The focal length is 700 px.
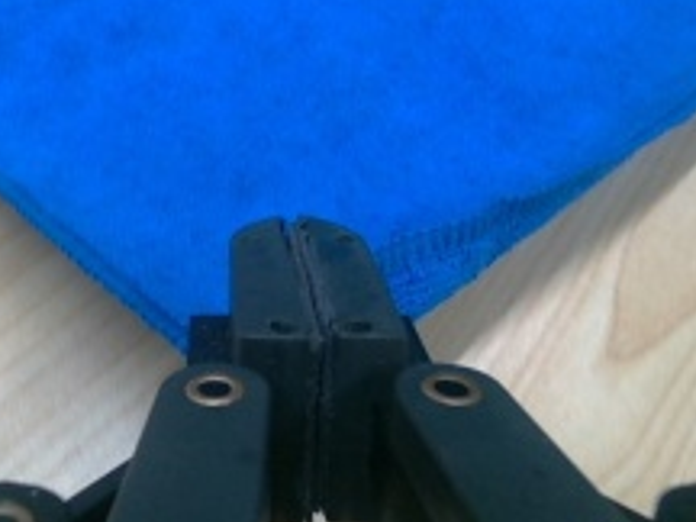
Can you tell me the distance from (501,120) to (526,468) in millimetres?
147

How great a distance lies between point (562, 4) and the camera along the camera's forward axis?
22.7cm

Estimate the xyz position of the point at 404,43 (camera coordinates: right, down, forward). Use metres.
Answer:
(0.016, -0.064, 0.209)

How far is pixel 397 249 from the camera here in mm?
169

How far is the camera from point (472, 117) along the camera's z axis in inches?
7.76

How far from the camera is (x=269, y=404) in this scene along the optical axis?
0.070 m

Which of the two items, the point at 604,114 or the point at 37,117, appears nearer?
the point at 37,117

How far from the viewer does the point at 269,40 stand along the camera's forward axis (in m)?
0.202

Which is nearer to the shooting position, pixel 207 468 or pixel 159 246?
pixel 207 468

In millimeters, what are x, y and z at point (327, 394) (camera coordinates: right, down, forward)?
(-3, 15, 82)

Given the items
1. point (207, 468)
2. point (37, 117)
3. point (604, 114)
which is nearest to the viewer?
point (207, 468)

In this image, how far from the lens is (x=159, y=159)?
0.574 feet

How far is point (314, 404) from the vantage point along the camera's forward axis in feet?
0.269

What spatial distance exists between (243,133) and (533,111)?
80mm

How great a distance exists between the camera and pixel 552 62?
8.41 inches

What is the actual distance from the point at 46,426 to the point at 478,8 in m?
0.172

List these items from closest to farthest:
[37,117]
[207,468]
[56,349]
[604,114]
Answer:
1. [207,468]
2. [56,349]
3. [37,117]
4. [604,114]

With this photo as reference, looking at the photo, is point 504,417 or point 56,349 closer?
point 504,417

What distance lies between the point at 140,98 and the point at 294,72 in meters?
0.044

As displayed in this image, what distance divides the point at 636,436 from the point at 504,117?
87 millimetres

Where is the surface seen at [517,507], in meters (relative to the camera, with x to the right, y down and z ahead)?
(0.013, 0.020, 0.060)

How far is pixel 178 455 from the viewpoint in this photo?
0.061 m

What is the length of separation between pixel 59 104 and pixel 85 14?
0.038 meters
